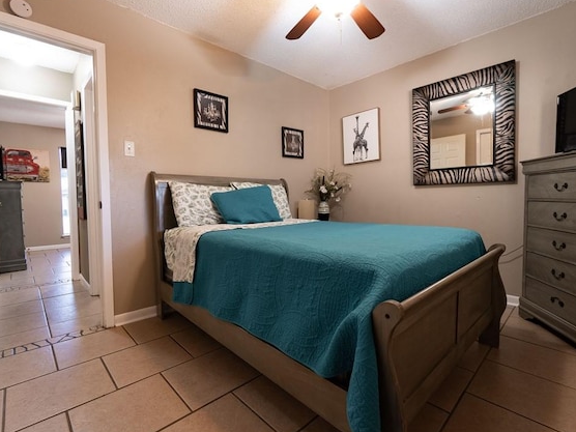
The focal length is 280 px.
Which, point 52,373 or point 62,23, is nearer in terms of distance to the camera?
point 52,373

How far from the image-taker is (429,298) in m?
0.98

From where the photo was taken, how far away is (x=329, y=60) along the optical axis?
9.73 feet

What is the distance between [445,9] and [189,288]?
9.17 ft

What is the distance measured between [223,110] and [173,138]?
57 cm

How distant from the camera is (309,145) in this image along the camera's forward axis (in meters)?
3.57

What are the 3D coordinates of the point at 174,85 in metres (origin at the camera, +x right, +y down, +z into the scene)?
(-0.97, -1.12, 2.41)

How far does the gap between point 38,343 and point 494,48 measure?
4.18 meters

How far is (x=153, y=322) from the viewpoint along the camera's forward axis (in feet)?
7.25

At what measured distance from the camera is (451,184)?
2715 millimetres

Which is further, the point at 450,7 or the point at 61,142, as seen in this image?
the point at 61,142

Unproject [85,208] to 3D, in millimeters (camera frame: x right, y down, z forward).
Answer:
(-2044, -74, 2863)

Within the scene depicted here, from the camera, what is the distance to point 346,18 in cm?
222

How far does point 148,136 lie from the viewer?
228 cm

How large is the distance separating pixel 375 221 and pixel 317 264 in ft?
8.03

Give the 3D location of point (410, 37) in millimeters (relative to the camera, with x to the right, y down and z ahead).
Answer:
(1114, -1615, 2518)

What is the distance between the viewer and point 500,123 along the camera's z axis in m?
2.39

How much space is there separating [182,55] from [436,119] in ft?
8.03

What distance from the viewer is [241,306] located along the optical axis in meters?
1.37

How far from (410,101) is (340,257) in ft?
8.51

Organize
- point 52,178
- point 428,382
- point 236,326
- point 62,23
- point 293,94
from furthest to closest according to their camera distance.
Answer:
point 52,178
point 293,94
point 62,23
point 236,326
point 428,382

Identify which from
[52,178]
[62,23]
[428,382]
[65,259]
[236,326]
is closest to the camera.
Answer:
[428,382]

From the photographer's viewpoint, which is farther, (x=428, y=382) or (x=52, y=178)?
(x=52, y=178)
